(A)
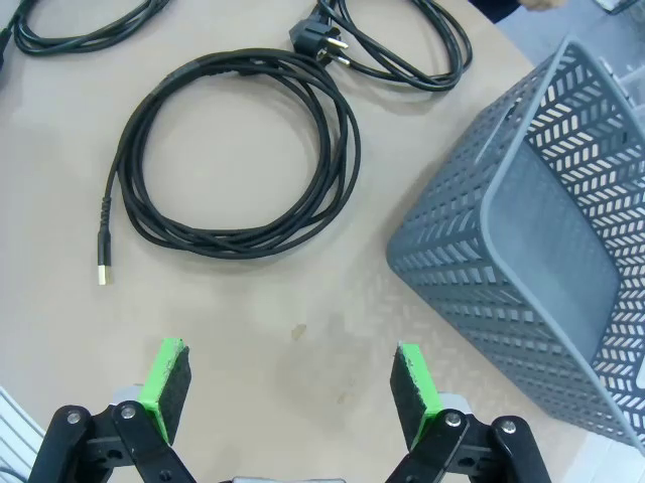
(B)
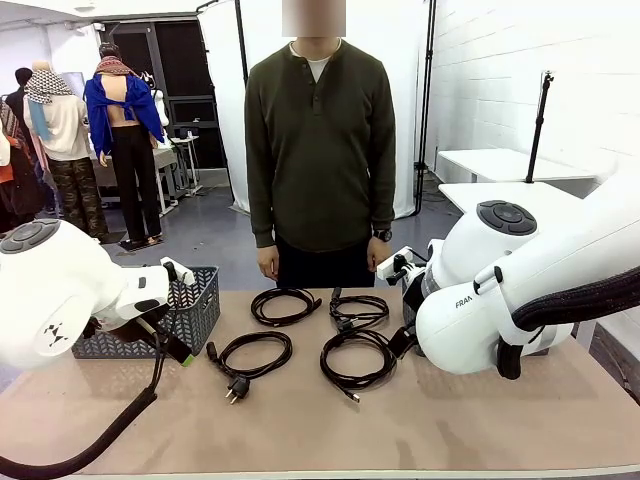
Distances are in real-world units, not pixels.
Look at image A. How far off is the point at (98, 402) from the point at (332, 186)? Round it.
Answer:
Looks like 23 cm.
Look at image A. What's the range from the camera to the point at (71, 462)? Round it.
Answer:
I'd estimate 7 cm.
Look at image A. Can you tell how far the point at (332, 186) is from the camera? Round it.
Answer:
It's roughly 27 cm from the lens.
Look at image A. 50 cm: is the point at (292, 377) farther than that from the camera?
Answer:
no
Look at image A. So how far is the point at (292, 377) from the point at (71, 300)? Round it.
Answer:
Approximately 17 cm.
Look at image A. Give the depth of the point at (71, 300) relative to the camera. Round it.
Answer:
The depth is 21 cm.
